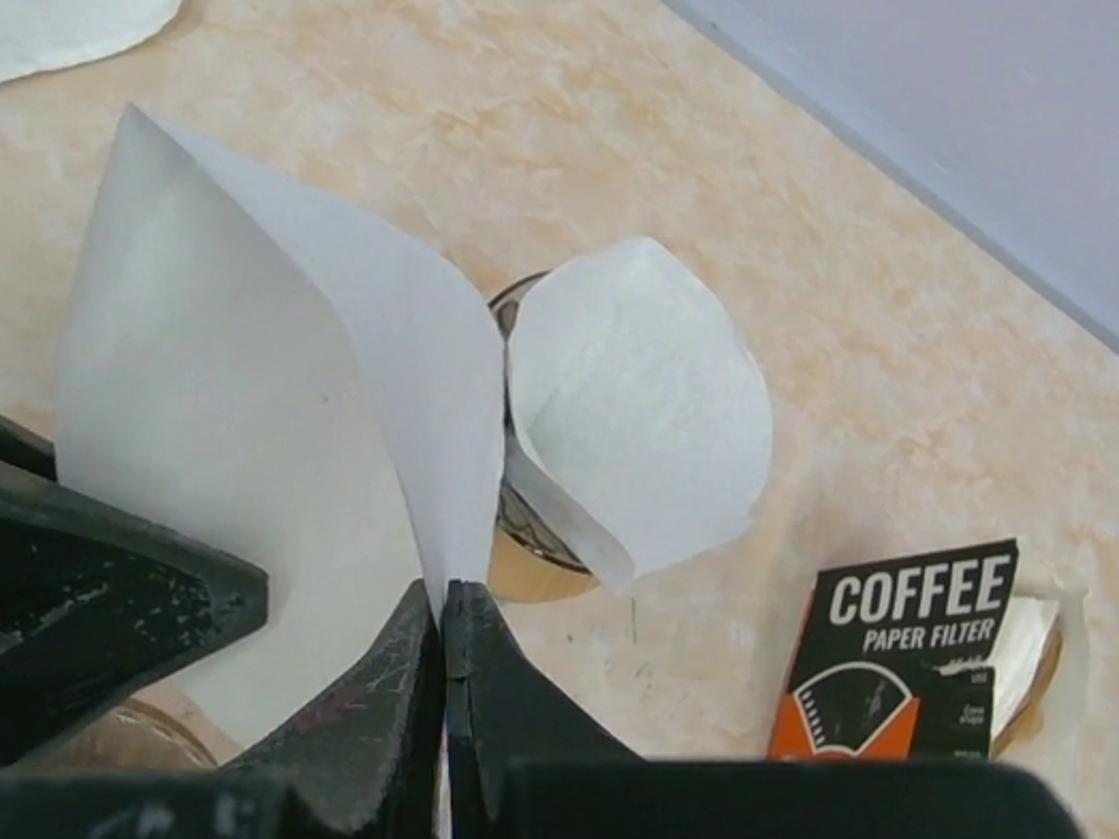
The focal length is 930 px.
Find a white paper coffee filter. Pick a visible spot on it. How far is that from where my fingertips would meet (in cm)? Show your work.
Where the fingertips would meet: at (450, 595), depth: about 14.9 cm
White paper coffee filter: at (635, 381), depth: about 30.5 cm
Forward = object depth - fingertip depth = 30.5 - 14.9 = 15.6 cm
Right of the fingertips: about 5.7 cm
Down from the fingertips: about -4.9 cm
Distance = sqrt(forward^2 + right^2 + down^2) = sqrt(15.6^2 + 5.7^2 + (-4.9)^2) = 17.3 cm
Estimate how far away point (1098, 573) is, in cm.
62.5
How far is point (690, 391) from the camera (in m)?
0.32
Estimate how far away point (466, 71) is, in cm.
53.0
